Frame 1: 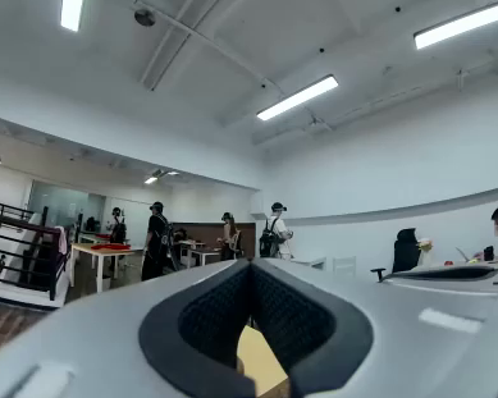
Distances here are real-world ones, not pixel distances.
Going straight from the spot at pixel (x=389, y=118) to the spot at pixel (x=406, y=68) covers 0.92 m.
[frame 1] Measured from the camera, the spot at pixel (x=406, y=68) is 2.09 m away.
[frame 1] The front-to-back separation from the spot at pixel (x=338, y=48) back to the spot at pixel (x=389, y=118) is 0.73 m.
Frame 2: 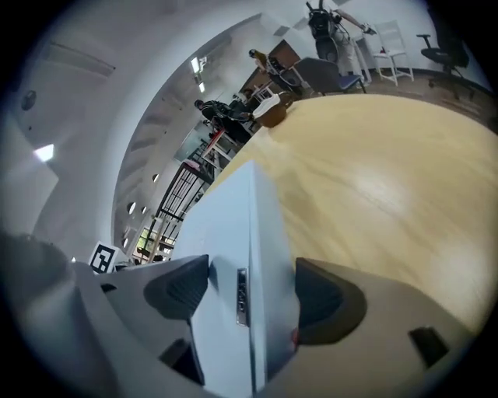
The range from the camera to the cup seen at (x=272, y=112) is 0.29 m.
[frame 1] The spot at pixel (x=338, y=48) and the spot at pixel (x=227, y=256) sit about 4.38 m from each other.
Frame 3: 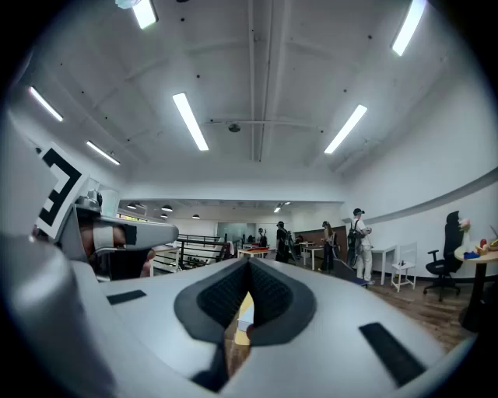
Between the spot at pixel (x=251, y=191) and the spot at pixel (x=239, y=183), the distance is 0.44 m.
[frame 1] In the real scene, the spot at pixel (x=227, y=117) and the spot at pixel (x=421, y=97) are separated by 3.76 m, point to point.
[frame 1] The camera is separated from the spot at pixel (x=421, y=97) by 2.34 m.
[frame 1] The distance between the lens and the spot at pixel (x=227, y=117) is 3.81 m.
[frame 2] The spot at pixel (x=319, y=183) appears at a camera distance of 0.14 m.
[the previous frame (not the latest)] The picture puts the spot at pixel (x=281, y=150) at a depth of 0.24 m.
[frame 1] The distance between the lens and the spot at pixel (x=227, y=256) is 4.25 m.
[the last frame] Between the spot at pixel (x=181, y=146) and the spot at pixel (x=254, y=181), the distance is 2.63 m.
